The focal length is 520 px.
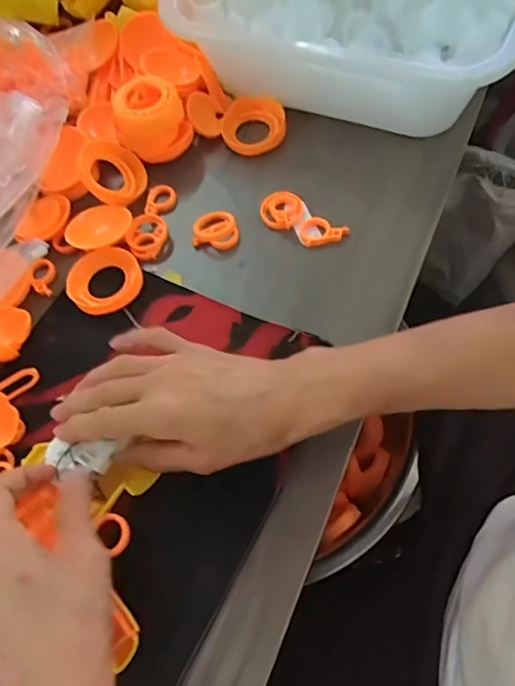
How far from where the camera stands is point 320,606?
17.82 inches

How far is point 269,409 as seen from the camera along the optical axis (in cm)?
29.1

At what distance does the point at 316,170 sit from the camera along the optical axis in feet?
1.49

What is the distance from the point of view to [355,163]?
45.5 centimetres

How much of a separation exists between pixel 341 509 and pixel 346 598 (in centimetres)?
9.8

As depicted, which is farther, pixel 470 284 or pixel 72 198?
pixel 470 284

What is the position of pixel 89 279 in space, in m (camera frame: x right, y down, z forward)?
(-0.135, -0.051, 0.417)

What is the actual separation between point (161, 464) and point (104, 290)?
173mm

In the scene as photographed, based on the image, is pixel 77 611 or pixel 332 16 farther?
pixel 332 16

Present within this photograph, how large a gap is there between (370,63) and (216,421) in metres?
0.28

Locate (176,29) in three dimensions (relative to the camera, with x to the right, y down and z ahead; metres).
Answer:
(-0.067, -0.257, 0.426)

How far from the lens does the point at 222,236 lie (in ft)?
1.38

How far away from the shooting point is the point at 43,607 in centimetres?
23.1

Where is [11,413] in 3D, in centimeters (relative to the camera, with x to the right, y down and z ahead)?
(-17.3, 5.0, 36.6)

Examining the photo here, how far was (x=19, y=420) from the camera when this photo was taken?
0.37 metres

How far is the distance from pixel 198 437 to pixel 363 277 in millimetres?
227

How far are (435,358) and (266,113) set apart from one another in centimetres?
29.9

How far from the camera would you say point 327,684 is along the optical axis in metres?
0.42

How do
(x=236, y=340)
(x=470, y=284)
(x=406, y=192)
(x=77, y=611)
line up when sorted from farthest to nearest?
(x=470, y=284), (x=406, y=192), (x=236, y=340), (x=77, y=611)

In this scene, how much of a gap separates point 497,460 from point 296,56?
1.225ft

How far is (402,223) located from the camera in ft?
1.40

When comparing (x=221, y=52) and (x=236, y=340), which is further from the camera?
(x=221, y=52)

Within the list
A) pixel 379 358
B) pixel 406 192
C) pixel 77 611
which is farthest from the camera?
pixel 406 192
